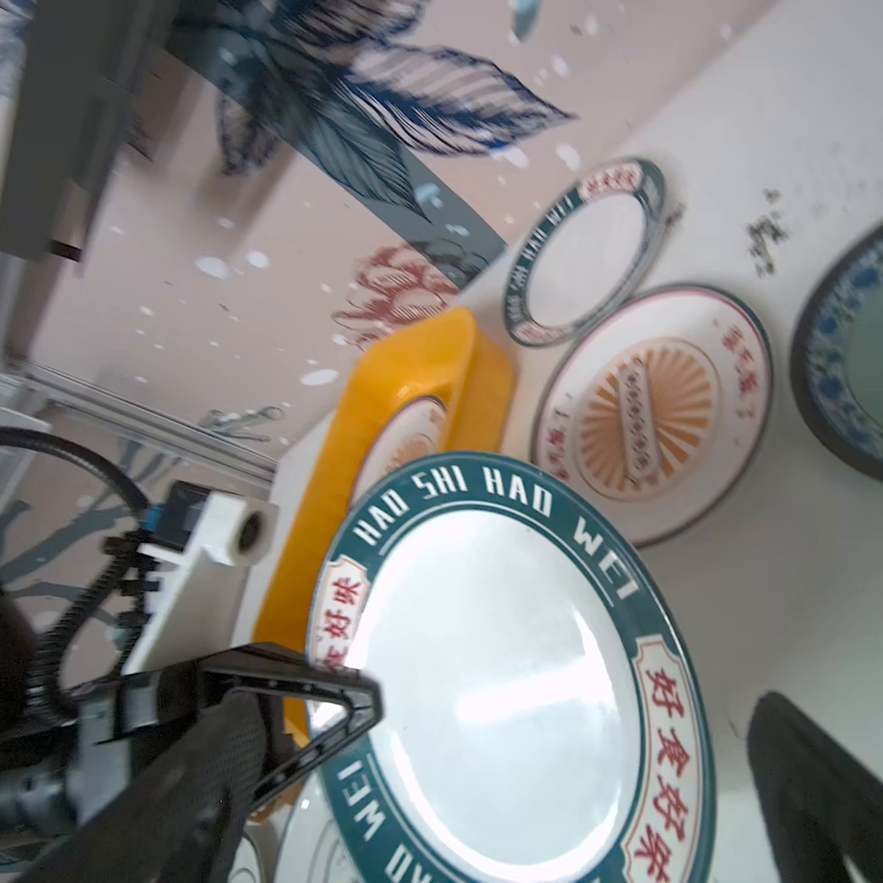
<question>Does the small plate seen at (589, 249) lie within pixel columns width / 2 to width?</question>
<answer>yes</answer>
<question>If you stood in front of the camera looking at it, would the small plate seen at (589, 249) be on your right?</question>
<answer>no</answer>
